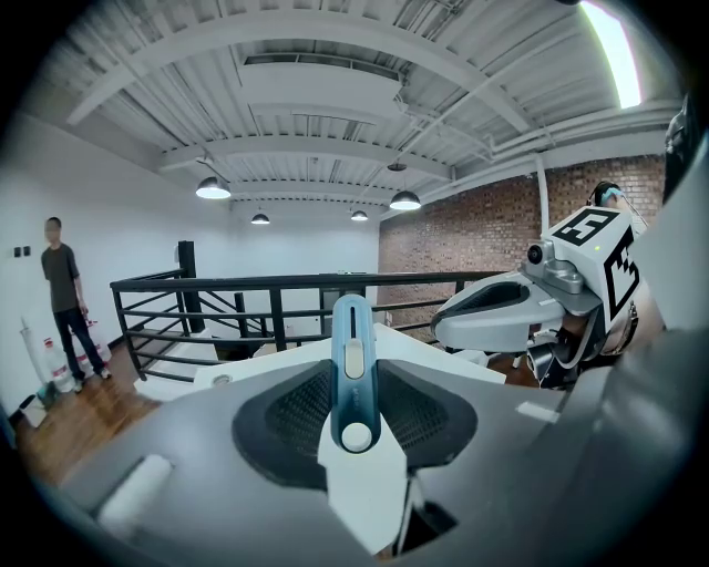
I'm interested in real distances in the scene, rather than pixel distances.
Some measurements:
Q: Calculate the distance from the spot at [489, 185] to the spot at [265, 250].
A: My estimate is 652.2 cm.
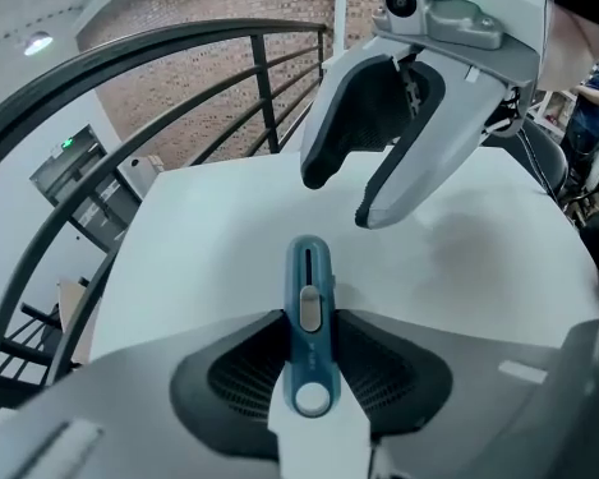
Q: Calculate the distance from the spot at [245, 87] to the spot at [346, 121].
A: My estimate is 320.4 cm.
